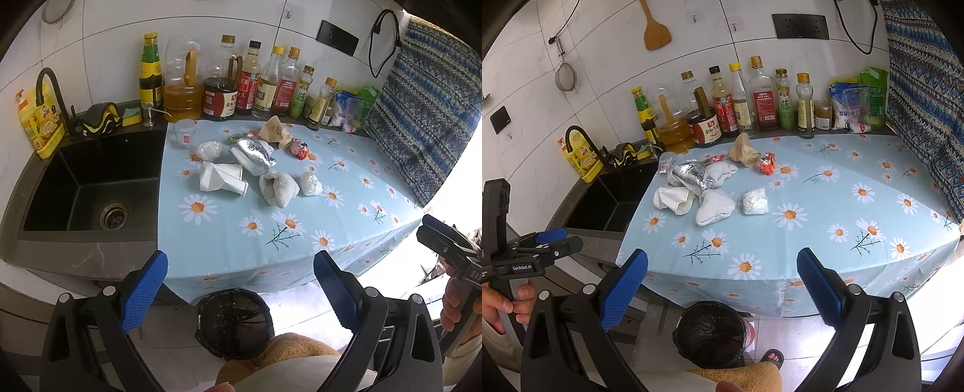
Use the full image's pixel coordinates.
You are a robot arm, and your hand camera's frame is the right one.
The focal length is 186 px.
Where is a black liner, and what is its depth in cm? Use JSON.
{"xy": [711, 328], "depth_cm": 59.5}
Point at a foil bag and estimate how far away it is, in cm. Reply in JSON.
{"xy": [693, 178], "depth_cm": 38.2}
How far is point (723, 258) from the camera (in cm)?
31.4
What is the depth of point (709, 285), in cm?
33.7
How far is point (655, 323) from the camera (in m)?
0.987
